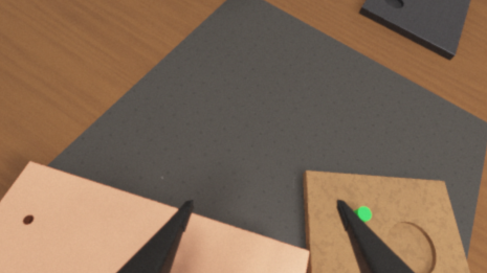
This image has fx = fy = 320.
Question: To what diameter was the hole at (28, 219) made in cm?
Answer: 0.5

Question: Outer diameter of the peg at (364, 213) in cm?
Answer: 1.0

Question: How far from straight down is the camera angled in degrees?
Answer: 26

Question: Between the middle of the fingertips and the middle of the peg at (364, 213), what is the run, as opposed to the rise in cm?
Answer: 8.5

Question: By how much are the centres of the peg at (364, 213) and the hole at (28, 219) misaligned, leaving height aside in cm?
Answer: 20.4

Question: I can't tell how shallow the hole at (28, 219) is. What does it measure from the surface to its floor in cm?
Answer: 0.6

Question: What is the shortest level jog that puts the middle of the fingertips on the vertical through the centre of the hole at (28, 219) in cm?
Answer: 12.0

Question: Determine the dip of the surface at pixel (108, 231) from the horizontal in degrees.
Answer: 0

